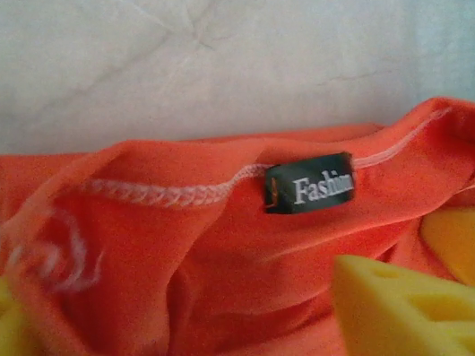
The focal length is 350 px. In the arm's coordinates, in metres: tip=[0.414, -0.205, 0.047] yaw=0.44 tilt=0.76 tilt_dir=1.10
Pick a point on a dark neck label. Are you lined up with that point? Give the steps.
Dark neck label: at (316, 183)
Where the gripper would land if lowered straight down: (197, 268)
Offset right in the image ≈ 0.041 m
Offset up in the image ≈ 0.022 m
Image right, in the arm's axes = (cos(yaw), sin(yaw)) = (cos(0.44), sin(0.44)) = (0.905, 0.426)
Image up, in the arm's axes = (-sin(yaw), cos(yaw)) = (-0.426, 0.905)
Move = offset right × image right + offset up × image up = 0.041 × (0.905, 0.426) + 0.022 × (-0.426, 0.905) = (0.028, 0.037) m
New position = tip + move = (0.414, -0.205) + (0.028, 0.037) = (0.442, -0.168) m
Length of the move = √(0.028² + 0.037²) = 0.046 m
Lined up (within 0.02 m)? 0.046 ≥ 0.02, so no
